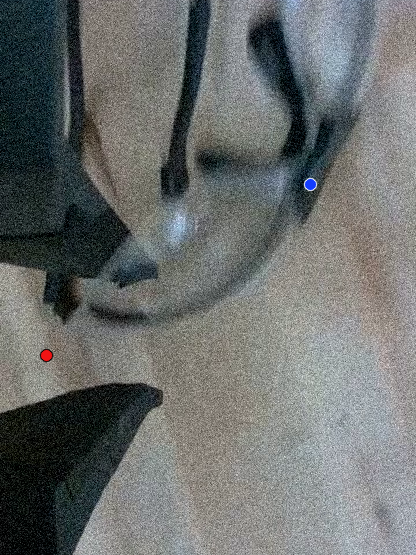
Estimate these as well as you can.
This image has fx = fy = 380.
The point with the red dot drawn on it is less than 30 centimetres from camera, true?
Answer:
Yes.
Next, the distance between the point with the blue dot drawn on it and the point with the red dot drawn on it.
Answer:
Just about 11.6 centimetres.
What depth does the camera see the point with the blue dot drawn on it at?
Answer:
It's about 10.6 centimetres away.
